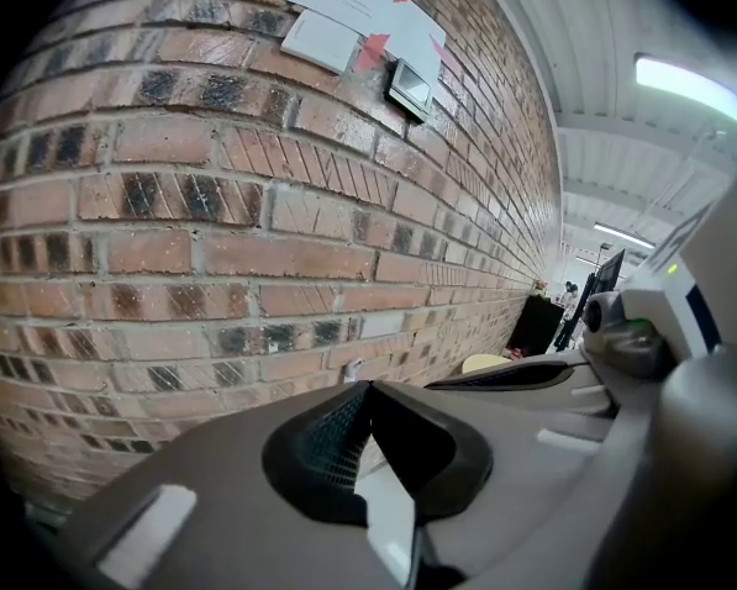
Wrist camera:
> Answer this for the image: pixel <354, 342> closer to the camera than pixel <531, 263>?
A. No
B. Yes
B
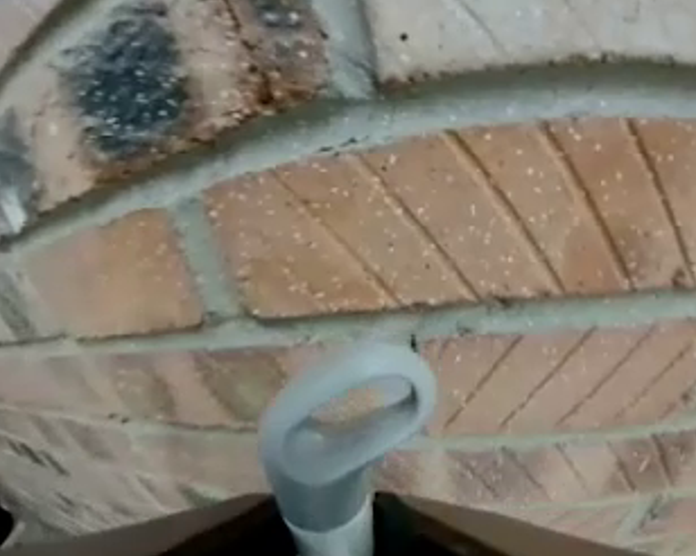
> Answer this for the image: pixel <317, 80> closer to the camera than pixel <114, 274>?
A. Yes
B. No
A
